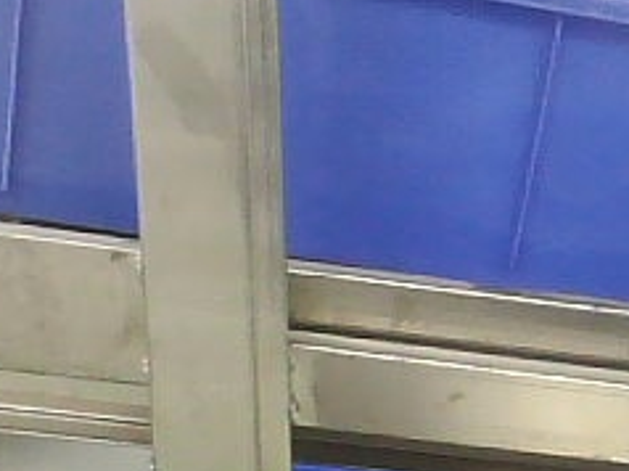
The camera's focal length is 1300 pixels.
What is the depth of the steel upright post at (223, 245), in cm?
56.8
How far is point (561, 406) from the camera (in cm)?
61.3
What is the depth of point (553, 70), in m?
0.717
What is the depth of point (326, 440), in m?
0.617
